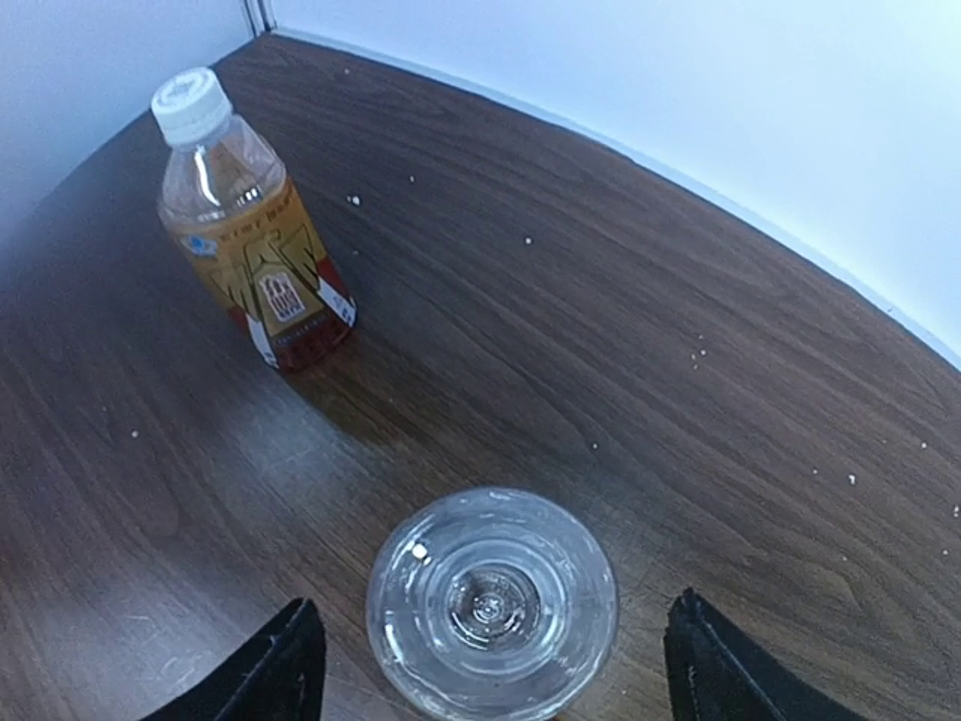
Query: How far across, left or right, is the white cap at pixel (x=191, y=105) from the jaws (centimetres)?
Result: Maybe 11.6 centimetres left.
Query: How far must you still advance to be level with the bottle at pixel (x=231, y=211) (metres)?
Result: 0.138 metres ahead.
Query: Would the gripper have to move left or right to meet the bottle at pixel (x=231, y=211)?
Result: Going by the photo, left.
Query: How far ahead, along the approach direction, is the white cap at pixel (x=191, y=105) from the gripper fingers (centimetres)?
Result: Around 12.0 centimetres forward.
